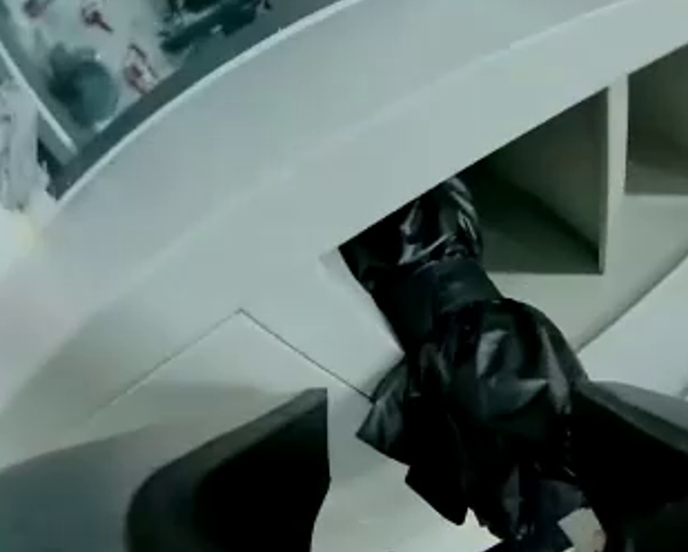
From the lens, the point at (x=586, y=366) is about 254 millimetres away.
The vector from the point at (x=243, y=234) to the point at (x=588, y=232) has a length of 309 millimetres.
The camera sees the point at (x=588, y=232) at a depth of 262 millimetres.
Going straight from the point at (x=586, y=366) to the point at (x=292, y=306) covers 277 millimetres.
